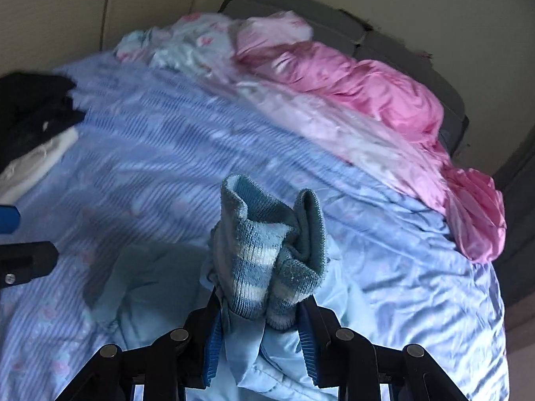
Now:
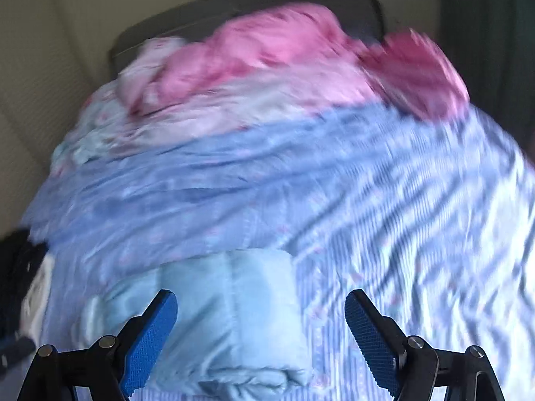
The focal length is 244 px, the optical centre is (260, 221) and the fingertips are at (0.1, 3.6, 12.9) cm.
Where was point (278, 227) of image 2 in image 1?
[351, 273]
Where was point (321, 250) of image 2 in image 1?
[372, 313]
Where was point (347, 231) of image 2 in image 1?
[392, 308]
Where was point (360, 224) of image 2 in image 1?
[401, 308]
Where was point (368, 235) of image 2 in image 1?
[402, 319]
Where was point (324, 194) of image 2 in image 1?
[389, 268]
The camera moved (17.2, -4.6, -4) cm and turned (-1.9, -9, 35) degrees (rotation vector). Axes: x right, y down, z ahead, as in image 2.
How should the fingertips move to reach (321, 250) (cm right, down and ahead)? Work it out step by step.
Match in image 1: (372, 313)
Lens distortion: too large to triangulate
Depth by eye ≈ 32.2 cm
Right of the camera ≈ 8.2 cm
Down from the camera ≈ 3.9 cm
From the fingertips = (right, down, depth) − fingertips = (8.2, 3.9, 32.2) − (0.1, 3.6, 12.9) = (8.1, 0.3, 19.3) cm
Between the fingers? no
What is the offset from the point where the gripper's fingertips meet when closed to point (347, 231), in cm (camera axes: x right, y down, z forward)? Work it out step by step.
Match in image 1: (392, 308)
Lens distortion: too large to triangulate
Depth by eye ≈ 33.3 cm
Right of the camera ≈ 12.4 cm
Down from the camera ≈ 1.4 cm
From the fingertips = (right, down, depth) − fingertips = (12.4, 1.4, 33.3) − (0.1, 3.6, 12.9) = (12.3, -2.2, 20.4) cm
Between the fingers? no
